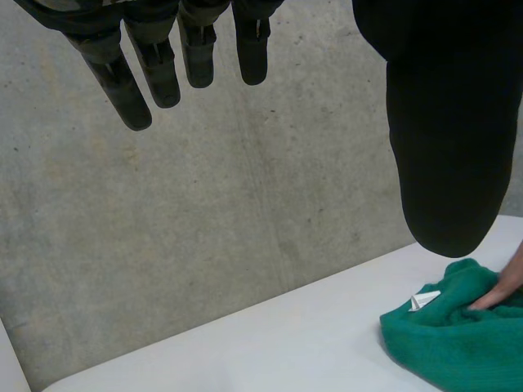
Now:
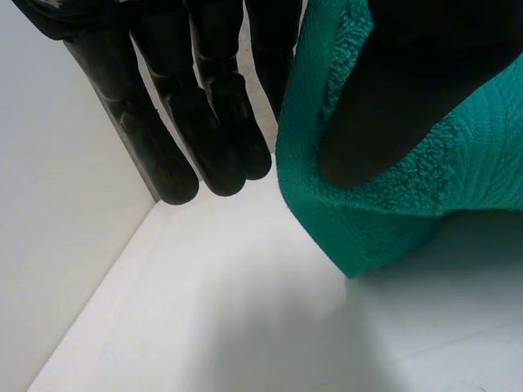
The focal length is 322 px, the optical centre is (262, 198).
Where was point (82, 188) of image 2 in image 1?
out of view
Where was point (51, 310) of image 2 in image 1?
out of view
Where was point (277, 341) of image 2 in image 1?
out of view
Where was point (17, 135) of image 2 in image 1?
out of view
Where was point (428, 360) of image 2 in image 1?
out of view
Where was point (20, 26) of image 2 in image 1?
out of view
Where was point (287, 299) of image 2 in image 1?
out of view
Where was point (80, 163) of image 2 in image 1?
out of view
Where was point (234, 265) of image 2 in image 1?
out of view
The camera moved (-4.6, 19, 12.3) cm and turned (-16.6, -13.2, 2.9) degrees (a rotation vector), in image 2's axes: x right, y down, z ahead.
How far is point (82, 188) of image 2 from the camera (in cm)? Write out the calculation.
Same point in image 1: out of view, so can't triangulate
Depth by eye ~ 45.1 cm
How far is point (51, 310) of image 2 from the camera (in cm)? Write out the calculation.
Same point in image 1: out of view, so can't triangulate
Depth by eye ~ 32.1 cm
